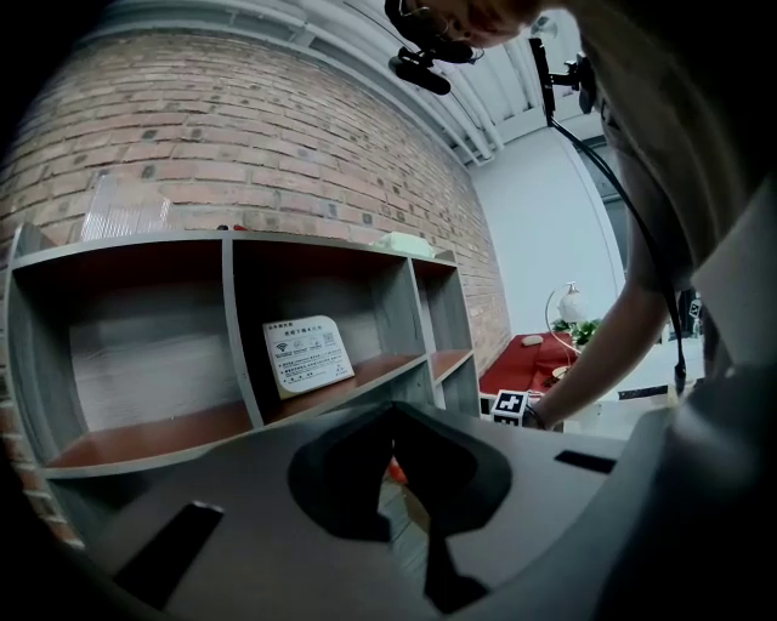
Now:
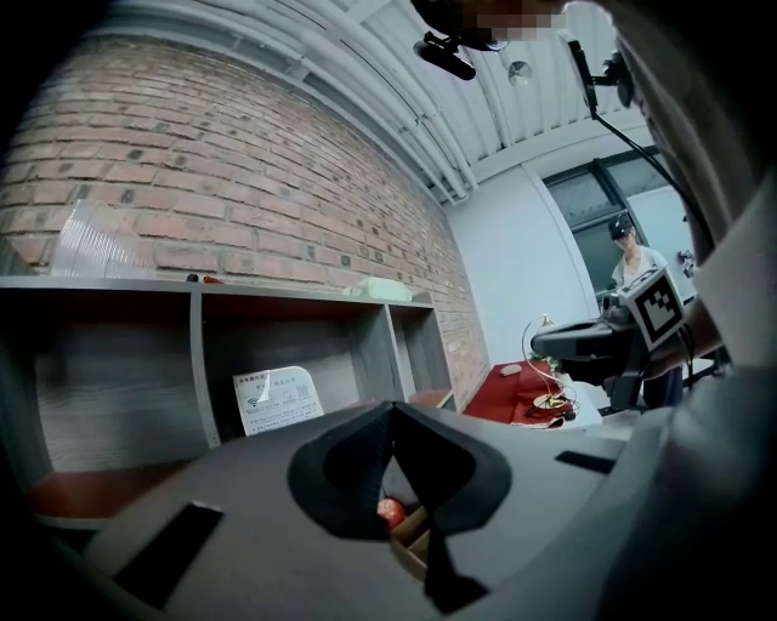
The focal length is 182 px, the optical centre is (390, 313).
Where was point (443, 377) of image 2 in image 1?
[464, 338]
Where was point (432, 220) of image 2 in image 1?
[456, 180]
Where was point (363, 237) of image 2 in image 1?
[384, 195]
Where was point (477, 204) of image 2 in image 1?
[504, 165]
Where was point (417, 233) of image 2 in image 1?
[439, 193]
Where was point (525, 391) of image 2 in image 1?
[544, 361]
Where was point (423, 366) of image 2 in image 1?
[444, 326]
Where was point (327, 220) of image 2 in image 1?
[347, 179]
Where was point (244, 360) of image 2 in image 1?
[273, 309]
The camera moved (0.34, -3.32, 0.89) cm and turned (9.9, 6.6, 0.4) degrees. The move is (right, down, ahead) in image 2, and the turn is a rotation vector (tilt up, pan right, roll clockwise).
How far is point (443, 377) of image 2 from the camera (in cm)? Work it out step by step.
Match in image 1: (464, 338)
Lens distortion: small
With the camera's turn undone = (464, 338) rotated by (-9.9, -6.6, -0.4) degrees = (443, 369)
Disparity in y = 369 − 377 = -8 px, too small to triangulate
Depth by eye ≈ 55.9 cm
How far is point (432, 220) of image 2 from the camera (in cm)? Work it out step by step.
Match in image 1: (456, 180)
Lens distortion: too large to triangulate
Depth by eye ≈ 147.6 cm
